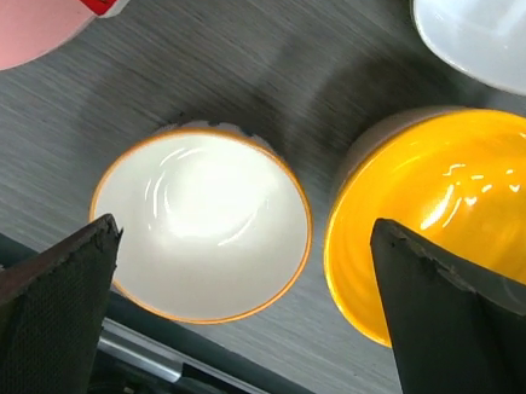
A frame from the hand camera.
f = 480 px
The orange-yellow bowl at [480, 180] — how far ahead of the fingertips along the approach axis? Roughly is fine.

0.07 m.

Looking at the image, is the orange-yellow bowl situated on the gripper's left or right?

Right.

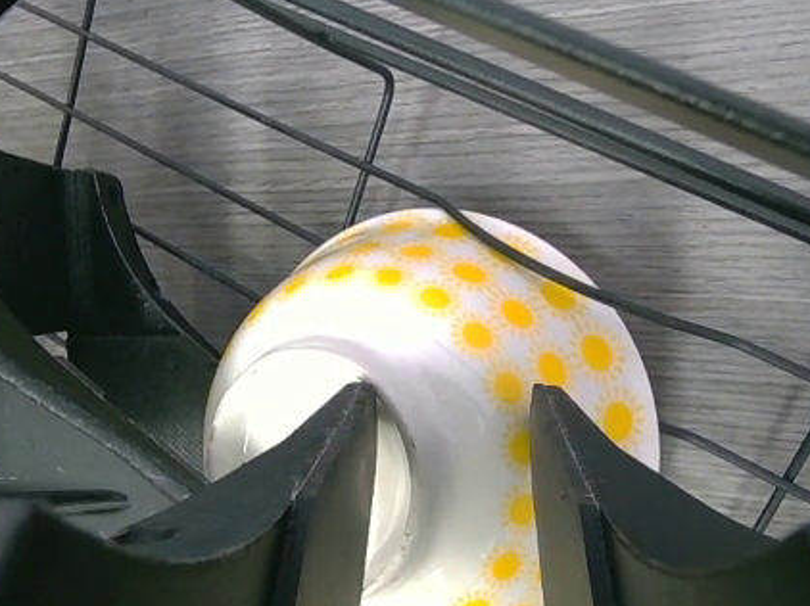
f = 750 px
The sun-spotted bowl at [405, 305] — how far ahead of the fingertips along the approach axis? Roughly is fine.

0.02 m.

